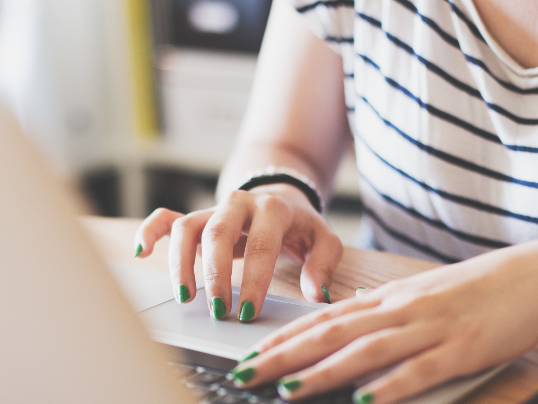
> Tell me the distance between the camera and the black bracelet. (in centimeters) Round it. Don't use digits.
eighty-seven centimetres
